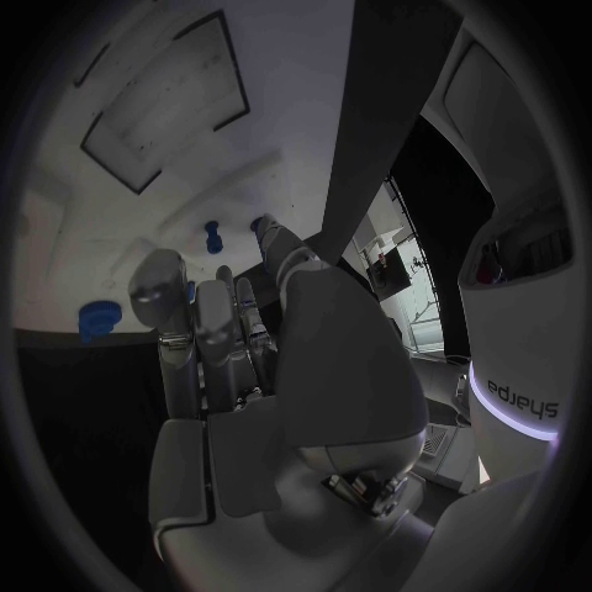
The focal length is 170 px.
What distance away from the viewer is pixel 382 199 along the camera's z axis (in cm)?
150.1

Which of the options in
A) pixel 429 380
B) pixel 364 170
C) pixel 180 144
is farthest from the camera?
pixel 429 380

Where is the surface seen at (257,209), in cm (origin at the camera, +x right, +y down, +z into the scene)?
(-3.2, -6.3, 14.2)

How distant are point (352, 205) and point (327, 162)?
0.12 metres

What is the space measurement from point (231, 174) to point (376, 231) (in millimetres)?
1591

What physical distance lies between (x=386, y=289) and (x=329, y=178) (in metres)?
1.75

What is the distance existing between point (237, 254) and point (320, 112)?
15.7 cm

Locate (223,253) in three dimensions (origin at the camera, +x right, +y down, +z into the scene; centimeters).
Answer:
(-7.9, -3.9, 18.2)

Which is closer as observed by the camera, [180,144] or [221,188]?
[180,144]

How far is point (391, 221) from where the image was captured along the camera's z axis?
147.6cm

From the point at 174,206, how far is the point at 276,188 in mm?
83

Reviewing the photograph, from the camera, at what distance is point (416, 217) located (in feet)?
3.28

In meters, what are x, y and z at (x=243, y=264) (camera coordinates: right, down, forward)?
(-0.071, -0.037, 0.238)

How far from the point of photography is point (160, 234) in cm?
10.8

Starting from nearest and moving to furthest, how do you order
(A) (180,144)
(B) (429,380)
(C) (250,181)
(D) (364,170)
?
(A) (180,144) → (C) (250,181) → (D) (364,170) → (B) (429,380)

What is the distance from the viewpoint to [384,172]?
0.18m

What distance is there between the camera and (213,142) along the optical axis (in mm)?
70

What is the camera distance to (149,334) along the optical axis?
0.30m

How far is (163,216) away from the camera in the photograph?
0.10m

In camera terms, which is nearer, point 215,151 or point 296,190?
point 215,151

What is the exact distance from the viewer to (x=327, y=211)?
216mm

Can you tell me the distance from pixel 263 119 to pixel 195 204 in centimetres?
6.7
